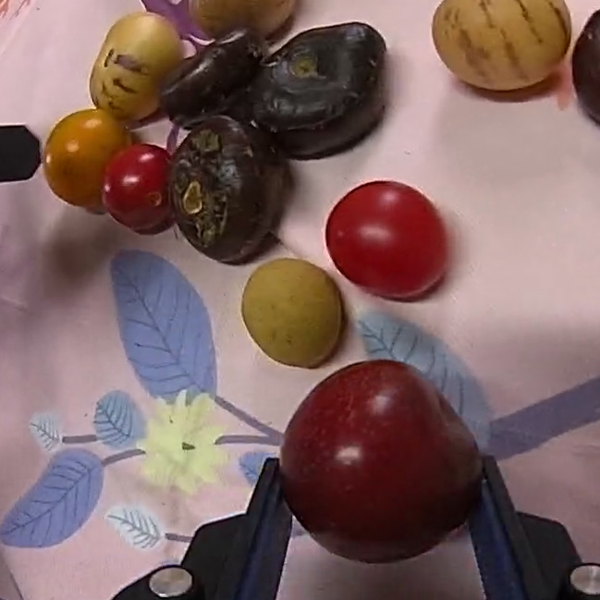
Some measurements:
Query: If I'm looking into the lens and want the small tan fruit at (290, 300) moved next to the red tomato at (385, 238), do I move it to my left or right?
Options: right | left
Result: left
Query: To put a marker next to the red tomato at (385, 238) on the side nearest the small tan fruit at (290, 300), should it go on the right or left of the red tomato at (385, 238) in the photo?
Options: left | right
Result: left
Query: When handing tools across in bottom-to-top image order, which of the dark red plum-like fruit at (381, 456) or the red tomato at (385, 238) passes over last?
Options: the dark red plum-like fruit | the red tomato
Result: the red tomato
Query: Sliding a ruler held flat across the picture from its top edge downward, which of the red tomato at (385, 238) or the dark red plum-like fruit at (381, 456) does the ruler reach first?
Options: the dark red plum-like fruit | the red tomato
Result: the red tomato
